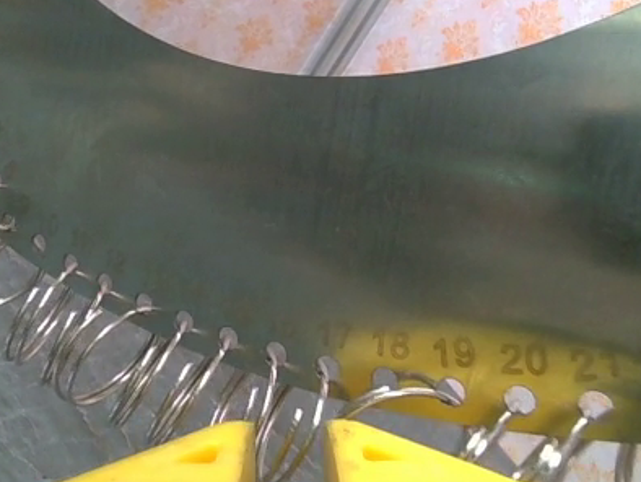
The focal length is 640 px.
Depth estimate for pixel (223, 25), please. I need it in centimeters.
Roughly 74.8 centimeters.
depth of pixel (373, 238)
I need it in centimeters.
Roughly 9.7 centimeters.
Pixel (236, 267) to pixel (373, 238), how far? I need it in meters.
Roughly 0.025 meters.
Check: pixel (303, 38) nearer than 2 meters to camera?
Yes.
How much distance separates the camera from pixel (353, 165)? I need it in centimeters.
Roughly 9.7 centimeters.
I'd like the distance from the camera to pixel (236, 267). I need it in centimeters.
Roughly 10.7 centimeters.
